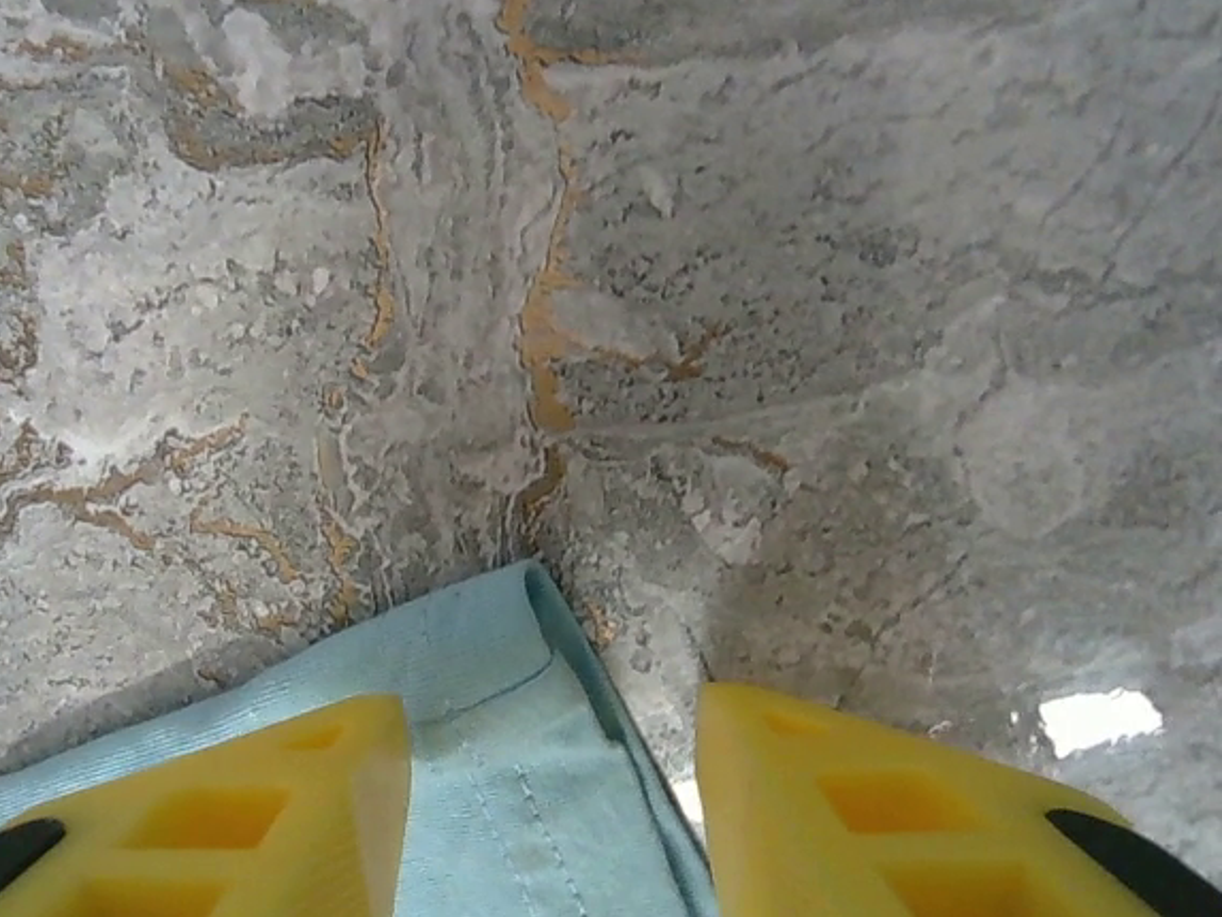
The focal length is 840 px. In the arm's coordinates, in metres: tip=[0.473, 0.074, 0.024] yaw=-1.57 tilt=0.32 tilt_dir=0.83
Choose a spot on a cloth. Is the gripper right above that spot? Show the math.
Cloth: at (542, 819)
Going straight down, the gripper lands at: (559, 709)
Error right in the image ≈ -0.003 m
Error up in the image ≈ -0.018 m
Image right, in the arm's axes = (cos(yaw), sin(yaw)) = (cos(-1.57), sin(-1.57)) = (0.001, -1.000)
Image up, in the arm's axes = (-sin(yaw), cos(yaw)) = (1.000, 0.001)
Move = error right · image right + error up · image up = -0.003 · (0.001, -1.000) + (-0.018) · (1.000, 0.001) = (-0.018, 0.003) m
New position = tip + move = (0.473, 0.074) + (-0.018, 0.003) = (0.455, 0.077) m
Length of the move = √((-0.018)² + 0.003²) = 0.018 m
Lined up (within 0.02 m)? 0.018 < 0.02, so yes
